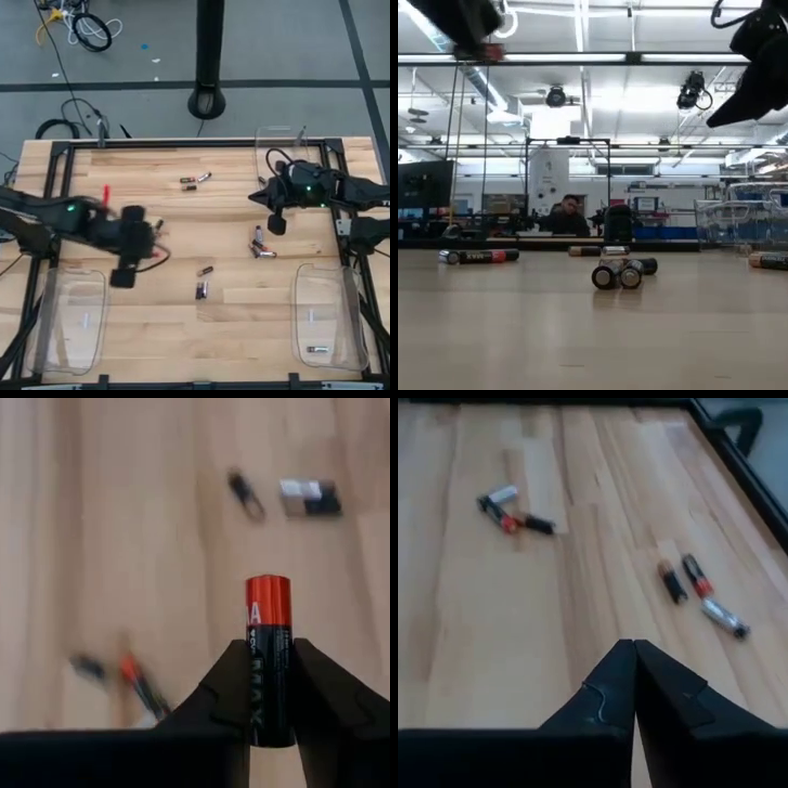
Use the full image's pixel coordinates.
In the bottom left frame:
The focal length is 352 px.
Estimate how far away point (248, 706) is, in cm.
6.7
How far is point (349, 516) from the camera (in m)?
0.309
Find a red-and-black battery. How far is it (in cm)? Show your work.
Location: (268, 658)
Edge pixels: (267, 575), (272, 747)
Apparent size = √((272 - 267)² + (747 - 575)²) = 172 px
Actual size ≈ 4.5 cm
Distance from the camera = focal length × actual size / apparent size = 352 × 4.5 / 172 = 9.2 cm
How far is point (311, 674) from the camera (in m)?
0.079
